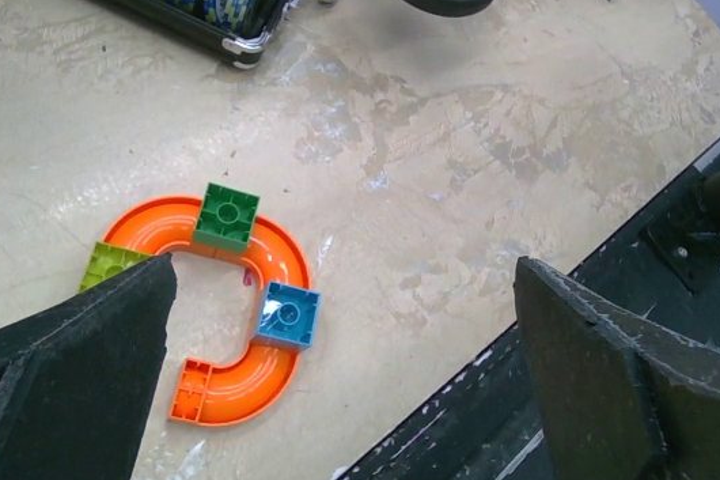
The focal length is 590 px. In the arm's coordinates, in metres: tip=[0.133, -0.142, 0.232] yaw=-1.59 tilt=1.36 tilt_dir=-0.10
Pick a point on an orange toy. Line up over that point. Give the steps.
Orange toy: at (224, 393)
Going straight down, the gripper lands at: (219, 389)
Gap right in the image ≈ 0.004 m
Gap up in the image ≈ -0.002 m
Image right, in the arm's axes = (cos(yaw), sin(yaw)) = (cos(-1.59), sin(-1.59)) = (-0.019, -1.000)
Image up, in the arm's axes = (-sin(yaw), cos(yaw)) = (1.000, -0.019)
Move = gap right × image right + gap up × image up = 0.004 × (-0.019, -1.000) + (-0.002) × (1.000, -0.019) = (-0.002, -0.004) m
Target = tip + move = (0.133, -0.142) + (-0.002, -0.004) = (0.131, -0.146) m
Distance to move = √((-0.002)² + (-0.004)²) = 0.004 m
Lined up to begin with (within 0.02 m)? 0.004 < 0.02, so yes
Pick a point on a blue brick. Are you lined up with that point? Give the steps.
Blue brick: at (288, 307)
Going straight down, the gripper lands at: (219, 389)
Gap right in the image ≈ 0.031 m
Gap up in the image ≈ 0.044 m
Image right, in the arm's axes = (cos(yaw), sin(yaw)) = (cos(-1.59), sin(-1.59)) = (-0.019, -1.000)
Image up, in the arm's axes = (-sin(yaw), cos(yaw)) = (1.000, -0.019)
Move = gap right × image right + gap up × image up = 0.031 × (-0.019, -1.000) + 0.044 × (1.000, -0.019) = (0.043, -0.032) m
Target = tip + move = (0.133, -0.142) + (0.043, -0.032) = (0.176, -0.174) m
Distance to move = √(0.043² + (-0.032)²) = 0.054 m
Lined up (within 0.02 m)? 0.054 ≥ 0.02, so no
